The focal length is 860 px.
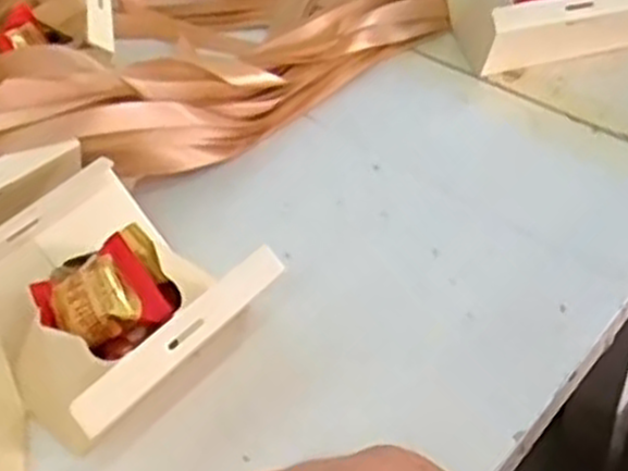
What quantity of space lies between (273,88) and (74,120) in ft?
0.459

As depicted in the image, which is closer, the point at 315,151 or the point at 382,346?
the point at 382,346

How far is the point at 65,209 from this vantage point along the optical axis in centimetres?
53.3

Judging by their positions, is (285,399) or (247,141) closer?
(285,399)

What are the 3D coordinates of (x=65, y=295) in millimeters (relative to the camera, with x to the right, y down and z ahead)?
(-132, 32, 486)

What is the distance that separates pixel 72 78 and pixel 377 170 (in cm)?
21.0

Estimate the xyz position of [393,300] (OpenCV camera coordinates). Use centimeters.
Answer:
(4.9, 4.0, 52.3)

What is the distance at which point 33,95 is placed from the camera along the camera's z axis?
58.2 centimetres

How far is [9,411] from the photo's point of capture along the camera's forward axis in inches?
19.48

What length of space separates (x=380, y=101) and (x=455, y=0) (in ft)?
0.385

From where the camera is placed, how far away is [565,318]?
496 millimetres

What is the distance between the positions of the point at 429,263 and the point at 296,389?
0.117m

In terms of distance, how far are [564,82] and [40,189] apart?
0.375m

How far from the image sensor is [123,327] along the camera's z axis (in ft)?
1.590

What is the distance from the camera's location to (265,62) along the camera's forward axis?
67.1 centimetres

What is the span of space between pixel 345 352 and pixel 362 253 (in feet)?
0.249

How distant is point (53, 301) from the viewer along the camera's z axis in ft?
1.610

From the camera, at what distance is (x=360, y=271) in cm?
54.2

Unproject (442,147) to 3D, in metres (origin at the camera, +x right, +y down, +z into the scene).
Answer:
(0.089, -0.061, 0.591)

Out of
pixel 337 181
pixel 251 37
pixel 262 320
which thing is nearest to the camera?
pixel 262 320

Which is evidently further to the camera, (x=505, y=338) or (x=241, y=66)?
(x=241, y=66)

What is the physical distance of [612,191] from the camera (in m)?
0.557

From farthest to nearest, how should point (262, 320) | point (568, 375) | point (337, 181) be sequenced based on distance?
point (337, 181)
point (262, 320)
point (568, 375)
